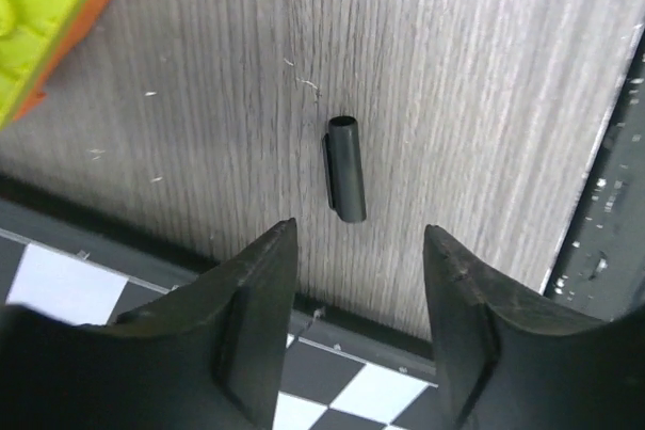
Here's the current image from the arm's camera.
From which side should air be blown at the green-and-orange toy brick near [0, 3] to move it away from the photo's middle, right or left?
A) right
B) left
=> A
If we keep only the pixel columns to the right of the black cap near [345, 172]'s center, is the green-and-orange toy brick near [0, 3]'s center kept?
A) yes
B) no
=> B
